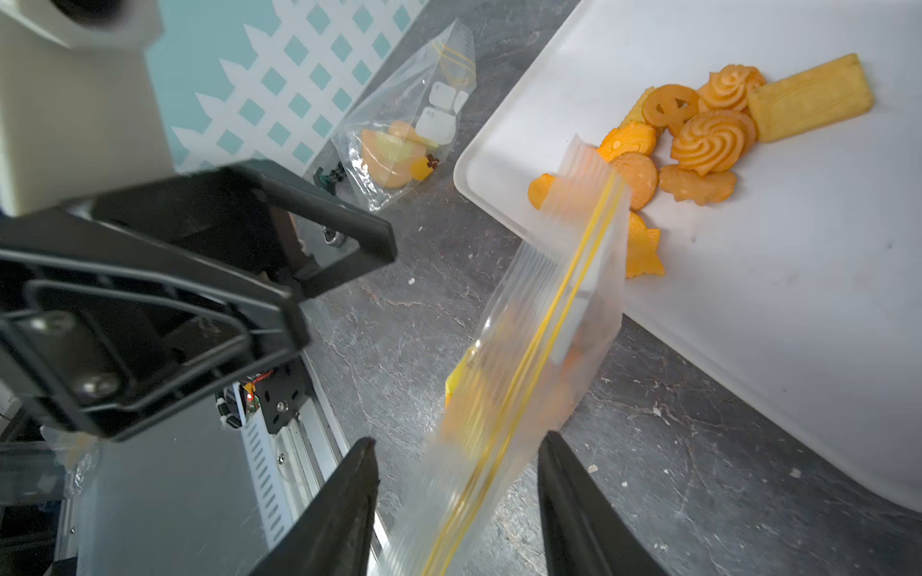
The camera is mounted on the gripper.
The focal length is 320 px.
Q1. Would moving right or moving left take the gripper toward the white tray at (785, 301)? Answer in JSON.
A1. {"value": "right"}

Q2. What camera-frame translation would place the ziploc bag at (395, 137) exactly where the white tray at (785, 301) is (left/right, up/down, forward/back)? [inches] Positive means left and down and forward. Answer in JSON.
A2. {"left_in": -10.3, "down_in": 6.0, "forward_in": -5.7}

